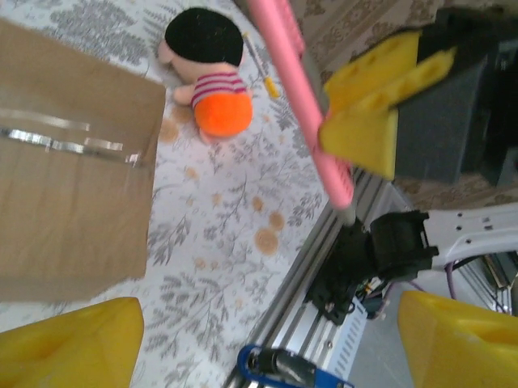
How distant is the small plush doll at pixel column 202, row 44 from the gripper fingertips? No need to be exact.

39 cm.

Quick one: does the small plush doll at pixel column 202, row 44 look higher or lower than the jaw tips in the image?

Higher.

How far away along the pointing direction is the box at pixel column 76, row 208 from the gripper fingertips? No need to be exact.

7 cm.

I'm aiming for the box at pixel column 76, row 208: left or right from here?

Left.

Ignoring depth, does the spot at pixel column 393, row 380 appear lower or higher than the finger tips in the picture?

Lower.

